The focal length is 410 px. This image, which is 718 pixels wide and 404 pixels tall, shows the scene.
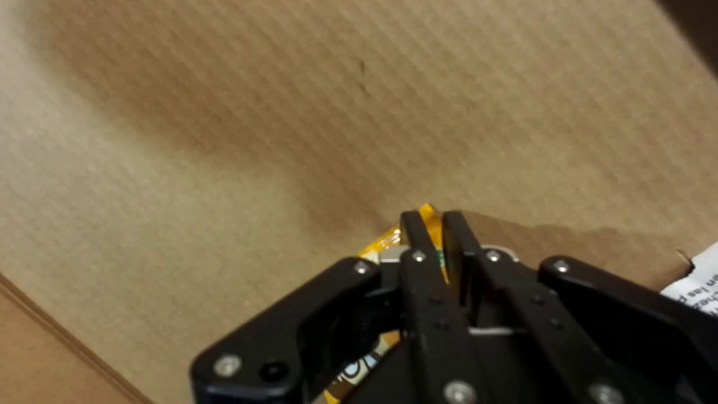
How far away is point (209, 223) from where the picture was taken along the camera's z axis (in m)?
0.184

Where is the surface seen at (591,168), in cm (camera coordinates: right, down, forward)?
(9.2, -1.4, 16.5)

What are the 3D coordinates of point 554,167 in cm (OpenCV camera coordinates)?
(7.8, -1.4, 16.6)

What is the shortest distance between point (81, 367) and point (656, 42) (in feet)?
0.959

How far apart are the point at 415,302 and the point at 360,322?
29 millimetres

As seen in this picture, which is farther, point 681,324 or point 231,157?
point 231,157

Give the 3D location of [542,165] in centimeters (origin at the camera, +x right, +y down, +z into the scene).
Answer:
(7.3, -1.5, 16.6)

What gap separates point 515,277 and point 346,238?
80mm

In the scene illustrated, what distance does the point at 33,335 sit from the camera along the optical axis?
203 mm

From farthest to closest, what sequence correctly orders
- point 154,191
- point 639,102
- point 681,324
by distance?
point 154,191
point 639,102
point 681,324

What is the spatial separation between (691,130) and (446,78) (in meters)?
0.096

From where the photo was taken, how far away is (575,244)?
0.172 meters

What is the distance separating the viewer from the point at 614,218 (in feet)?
0.553

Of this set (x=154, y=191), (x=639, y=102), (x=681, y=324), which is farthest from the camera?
(x=154, y=191)

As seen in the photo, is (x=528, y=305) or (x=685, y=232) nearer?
(x=528, y=305)

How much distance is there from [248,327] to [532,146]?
12.8 centimetres

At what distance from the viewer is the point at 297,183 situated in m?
0.176

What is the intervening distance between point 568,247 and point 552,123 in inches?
2.07

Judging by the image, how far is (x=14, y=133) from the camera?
181 millimetres

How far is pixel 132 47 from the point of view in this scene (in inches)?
6.63

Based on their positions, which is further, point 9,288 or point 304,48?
point 9,288

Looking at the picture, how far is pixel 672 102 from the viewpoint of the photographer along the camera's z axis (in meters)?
0.157

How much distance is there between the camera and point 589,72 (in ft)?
0.513
